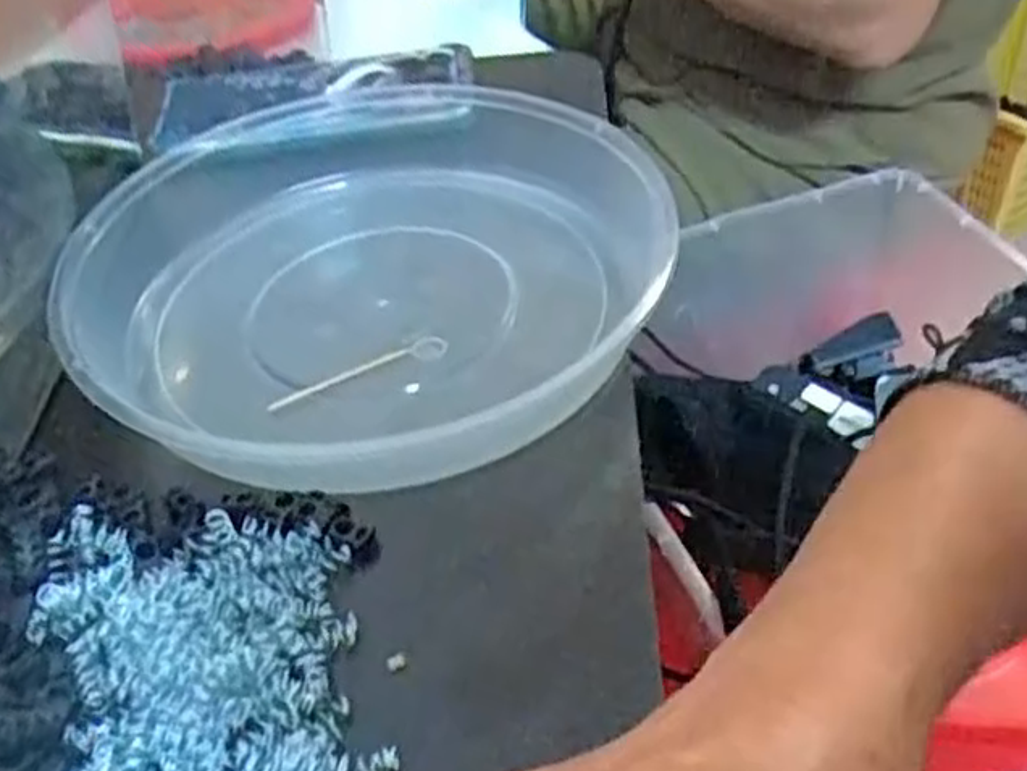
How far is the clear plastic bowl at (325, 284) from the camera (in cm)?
41.8
